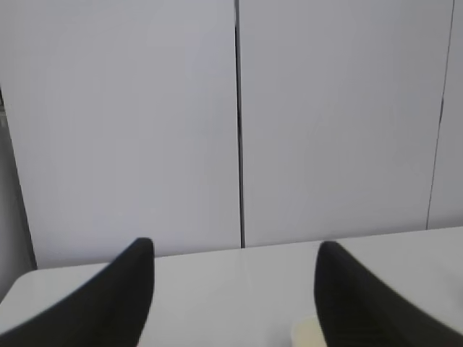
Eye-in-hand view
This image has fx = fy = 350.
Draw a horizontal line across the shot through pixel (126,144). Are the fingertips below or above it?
below
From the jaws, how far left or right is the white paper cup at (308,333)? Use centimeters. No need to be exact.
8 centimeters to the right
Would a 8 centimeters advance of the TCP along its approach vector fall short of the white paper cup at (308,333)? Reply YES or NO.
YES
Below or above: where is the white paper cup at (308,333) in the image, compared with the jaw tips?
below
